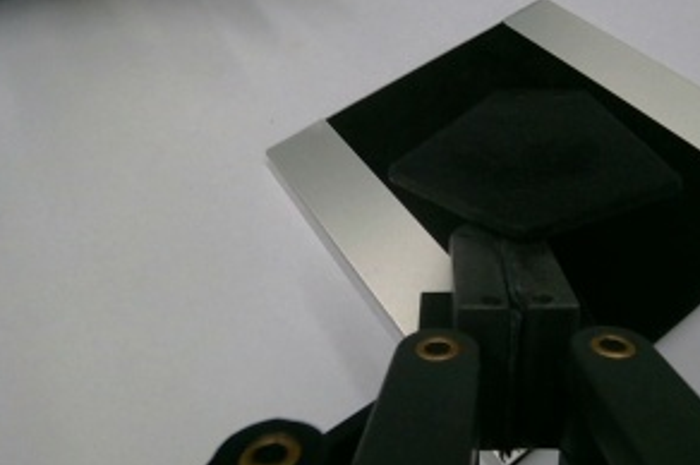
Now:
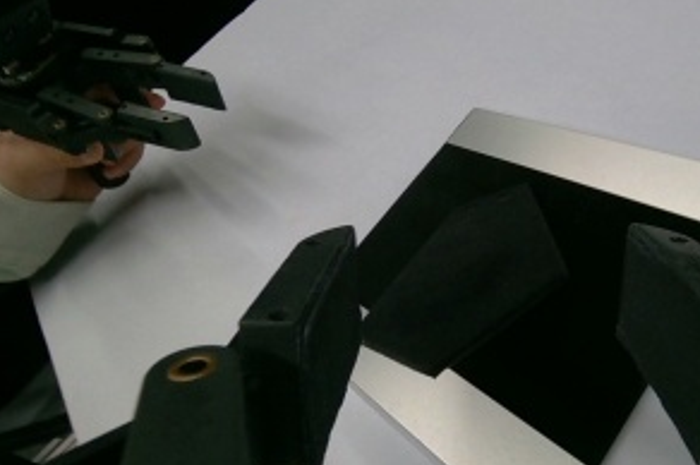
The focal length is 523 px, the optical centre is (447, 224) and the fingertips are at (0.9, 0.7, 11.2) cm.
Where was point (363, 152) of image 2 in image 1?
out of view
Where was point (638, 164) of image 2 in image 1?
out of view
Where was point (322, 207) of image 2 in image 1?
[336, 40]
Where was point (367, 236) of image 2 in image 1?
[384, 88]
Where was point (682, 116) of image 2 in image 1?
out of view
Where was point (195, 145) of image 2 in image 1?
out of view
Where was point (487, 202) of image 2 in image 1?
[541, 95]
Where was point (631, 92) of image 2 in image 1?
out of view
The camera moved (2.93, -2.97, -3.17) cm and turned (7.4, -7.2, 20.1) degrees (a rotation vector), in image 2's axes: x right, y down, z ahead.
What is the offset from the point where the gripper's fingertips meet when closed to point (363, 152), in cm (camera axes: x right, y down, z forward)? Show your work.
In image 1: out of view, so can't triangulate
Depth by eye ≈ 33.1 cm
Right of the camera = (x - centre x) × depth / focal length = (363 - 447) × 33.1 / 523 = -5.3 cm
Down from the camera = (y - centre y) × depth / focal length = (152 - 224) × 33.1 / 523 = -4.6 cm
From the fingertips = (right, down, depth) - fingertips = (-5.3, -4.6, 33.1) - (0.9, 0.7, 11.2) = (-6.2, -5.3, 21.9) cm
Between the fingers? no
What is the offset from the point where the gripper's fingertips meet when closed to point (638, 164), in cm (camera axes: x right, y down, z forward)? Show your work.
In image 1: out of view, so can't triangulate
Depth by eye ≈ 23.5 cm
Right of the camera = (x - centre x) × depth / focal length = (638 - 447) × 23.5 / 523 = 8.6 cm
Down from the camera = (y - centre y) × depth / focal length = (164 - 224) × 23.5 / 523 = -2.7 cm
From the fingertips = (right, down, depth) - fingertips = (8.6, -2.7, 23.5) - (0.9, 0.7, 11.2) = (7.7, -3.4, 12.3) cm
Between the fingers? no
